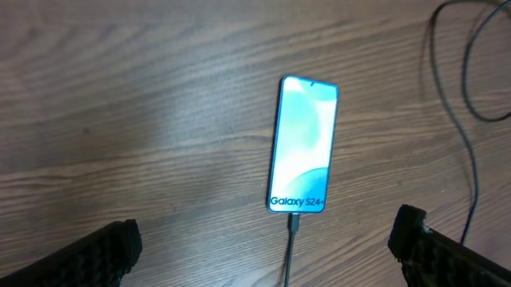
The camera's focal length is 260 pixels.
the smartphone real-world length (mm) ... 158
